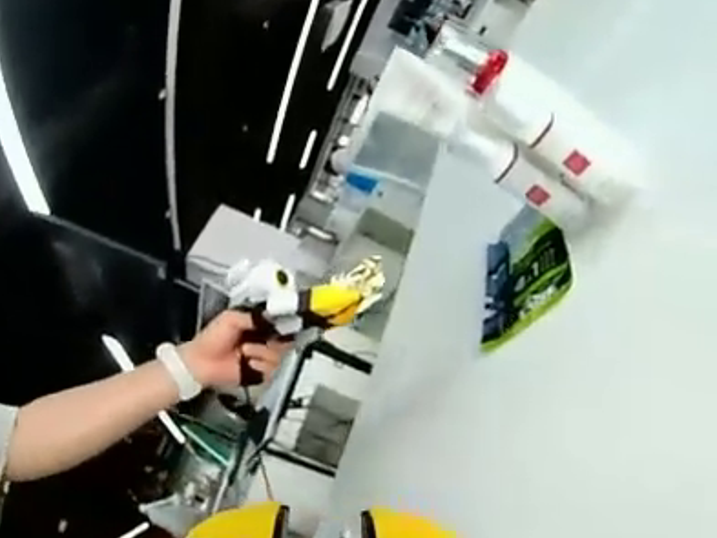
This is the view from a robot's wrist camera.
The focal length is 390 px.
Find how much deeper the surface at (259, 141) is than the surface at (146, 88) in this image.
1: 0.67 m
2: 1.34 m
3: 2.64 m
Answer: 3
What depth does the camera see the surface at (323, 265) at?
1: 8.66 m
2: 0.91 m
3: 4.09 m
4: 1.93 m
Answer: 3
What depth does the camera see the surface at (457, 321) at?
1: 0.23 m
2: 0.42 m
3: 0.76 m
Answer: 2
